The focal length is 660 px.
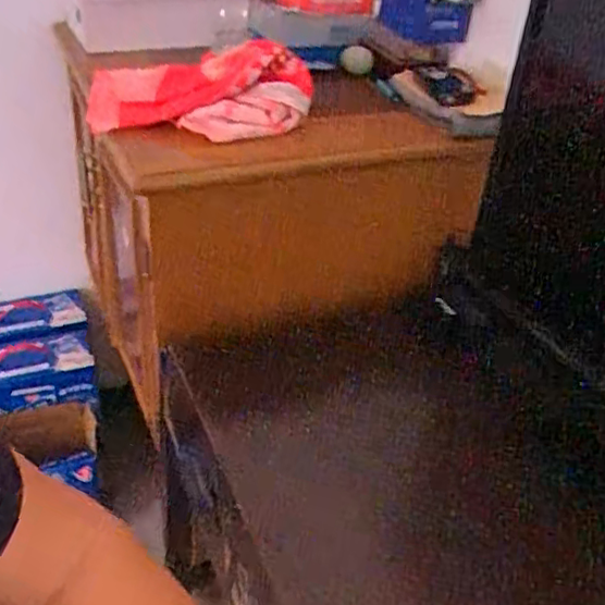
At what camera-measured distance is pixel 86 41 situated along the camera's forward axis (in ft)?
3.228

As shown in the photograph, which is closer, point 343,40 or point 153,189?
point 153,189

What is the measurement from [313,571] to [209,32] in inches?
31.96

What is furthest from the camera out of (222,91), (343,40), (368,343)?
(343,40)

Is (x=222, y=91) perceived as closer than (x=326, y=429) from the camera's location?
Yes

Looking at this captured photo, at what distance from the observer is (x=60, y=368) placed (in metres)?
1.379

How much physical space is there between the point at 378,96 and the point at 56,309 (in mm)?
847

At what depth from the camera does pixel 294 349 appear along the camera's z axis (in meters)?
0.898

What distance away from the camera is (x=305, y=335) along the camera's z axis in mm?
889

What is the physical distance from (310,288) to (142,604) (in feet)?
1.854

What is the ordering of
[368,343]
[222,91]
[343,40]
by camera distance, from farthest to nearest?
[343,40] > [368,343] > [222,91]

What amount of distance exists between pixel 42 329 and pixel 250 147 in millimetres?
804

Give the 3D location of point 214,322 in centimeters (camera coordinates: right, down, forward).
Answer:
(-12.0, 2.8, 90.7)

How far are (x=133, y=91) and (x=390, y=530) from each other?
0.659 metres

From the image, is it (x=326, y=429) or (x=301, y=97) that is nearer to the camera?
(x=301, y=97)

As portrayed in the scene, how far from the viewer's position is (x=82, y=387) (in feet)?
4.539

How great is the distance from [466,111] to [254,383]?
0.464 m

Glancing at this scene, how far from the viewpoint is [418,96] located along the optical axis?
90.3 cm

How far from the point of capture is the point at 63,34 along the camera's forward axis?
992mm

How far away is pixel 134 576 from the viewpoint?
0.343 m

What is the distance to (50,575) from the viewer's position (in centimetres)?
33.0

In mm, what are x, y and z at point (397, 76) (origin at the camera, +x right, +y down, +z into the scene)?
(138, -328, 965)

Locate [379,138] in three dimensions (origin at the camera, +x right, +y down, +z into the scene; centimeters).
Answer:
(11.0, -23.5, 95.5)
